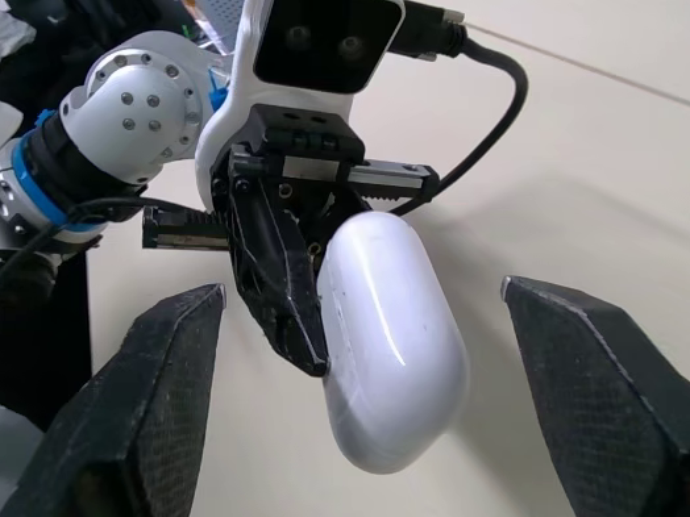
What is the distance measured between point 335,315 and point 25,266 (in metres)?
0.244

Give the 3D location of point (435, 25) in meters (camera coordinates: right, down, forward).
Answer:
(0.032, -0.084, 0.183)

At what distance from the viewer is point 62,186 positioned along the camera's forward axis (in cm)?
26.5

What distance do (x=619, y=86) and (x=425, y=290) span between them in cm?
30.4

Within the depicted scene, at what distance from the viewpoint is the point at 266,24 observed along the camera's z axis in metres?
0.150

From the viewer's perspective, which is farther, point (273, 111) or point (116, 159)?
point (116, 159)

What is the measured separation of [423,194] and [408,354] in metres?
0.139

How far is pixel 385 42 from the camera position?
160 millimetres

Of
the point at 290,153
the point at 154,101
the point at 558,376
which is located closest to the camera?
the point at 558,376

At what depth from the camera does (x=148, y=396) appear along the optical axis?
0.063 metres

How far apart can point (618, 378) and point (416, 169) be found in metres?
0.162

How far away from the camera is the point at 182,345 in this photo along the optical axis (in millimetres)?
75

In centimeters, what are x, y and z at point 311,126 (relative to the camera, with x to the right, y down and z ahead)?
(-1.2, -4.5, 17.4)

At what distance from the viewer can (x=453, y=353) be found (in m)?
0.093

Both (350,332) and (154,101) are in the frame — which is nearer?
(350,332)

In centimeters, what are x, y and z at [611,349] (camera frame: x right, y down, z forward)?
(3.6, 1.2, 7.1)

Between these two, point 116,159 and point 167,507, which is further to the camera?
point 116,159

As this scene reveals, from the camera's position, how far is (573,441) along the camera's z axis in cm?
7.7

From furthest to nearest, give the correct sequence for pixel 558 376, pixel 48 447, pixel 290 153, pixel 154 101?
pixel 154 101 > pixel 290 153 > pixel 558 376 > pixel 48 447

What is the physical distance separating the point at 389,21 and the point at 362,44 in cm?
1.1

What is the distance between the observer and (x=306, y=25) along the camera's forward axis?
150 mm

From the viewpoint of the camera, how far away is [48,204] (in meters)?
0.269

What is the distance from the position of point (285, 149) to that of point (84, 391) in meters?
0.115
